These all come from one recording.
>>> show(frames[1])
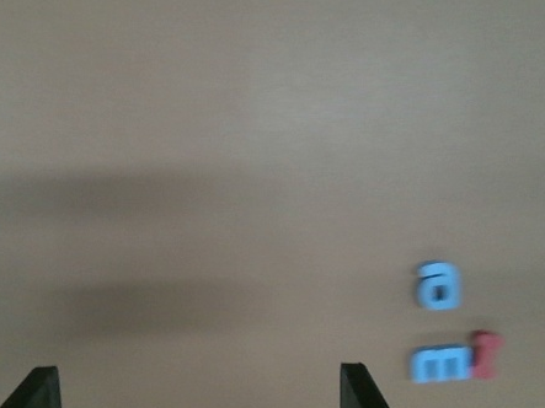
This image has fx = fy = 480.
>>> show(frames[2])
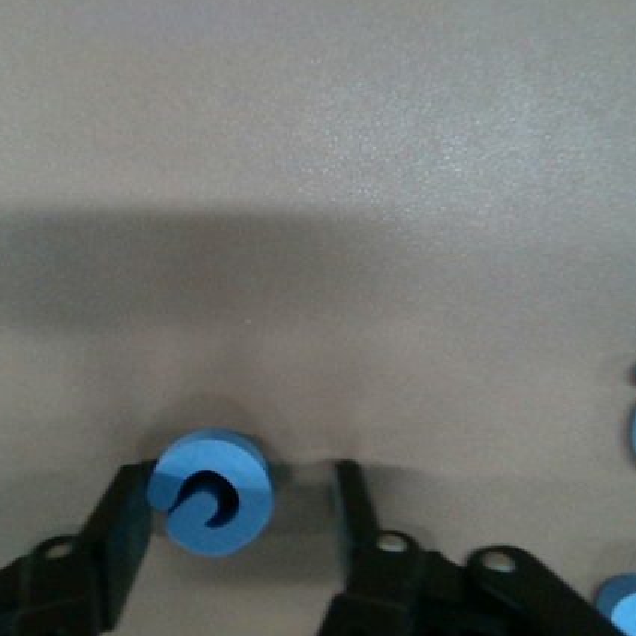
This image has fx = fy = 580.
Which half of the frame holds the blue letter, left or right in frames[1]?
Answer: right
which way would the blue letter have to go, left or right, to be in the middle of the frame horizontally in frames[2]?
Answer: right
